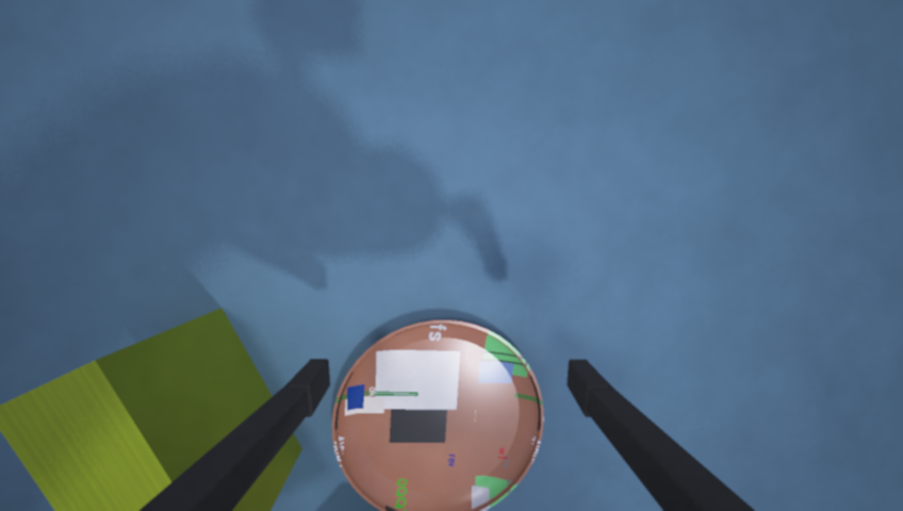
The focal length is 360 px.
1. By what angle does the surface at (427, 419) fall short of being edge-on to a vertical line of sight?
approximately 90 degrees
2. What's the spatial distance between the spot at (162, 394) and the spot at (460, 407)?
approximately 166 mm
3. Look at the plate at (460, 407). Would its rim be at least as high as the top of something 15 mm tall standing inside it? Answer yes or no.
no
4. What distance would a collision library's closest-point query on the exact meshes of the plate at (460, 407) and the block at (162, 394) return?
approximately 25 mm
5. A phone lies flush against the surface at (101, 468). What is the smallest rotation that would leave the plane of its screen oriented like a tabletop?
approximately 0 degrees
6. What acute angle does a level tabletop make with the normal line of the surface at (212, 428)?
approximately 0 degrees
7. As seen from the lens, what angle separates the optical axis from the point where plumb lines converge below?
approximately 7 degrees
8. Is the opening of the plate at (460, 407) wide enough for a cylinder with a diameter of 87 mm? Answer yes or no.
yes
